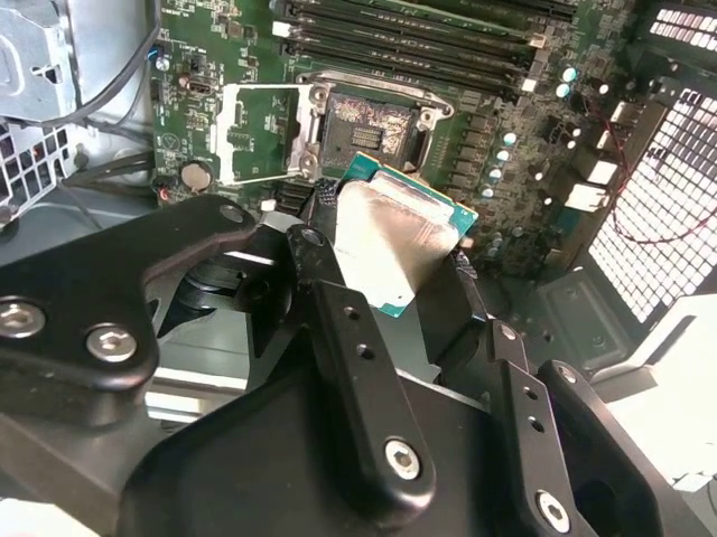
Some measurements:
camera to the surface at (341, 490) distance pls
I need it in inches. 2.4 inches
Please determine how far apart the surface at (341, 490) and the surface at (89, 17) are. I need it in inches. 12.7 inches
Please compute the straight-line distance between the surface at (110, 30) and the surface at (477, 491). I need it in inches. 12.8 inches
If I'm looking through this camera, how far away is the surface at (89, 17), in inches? 10.6 inches
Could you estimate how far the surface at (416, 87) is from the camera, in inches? 11.0 inches
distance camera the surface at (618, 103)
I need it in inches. 10.6 inches
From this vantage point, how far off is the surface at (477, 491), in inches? 2.8 inches
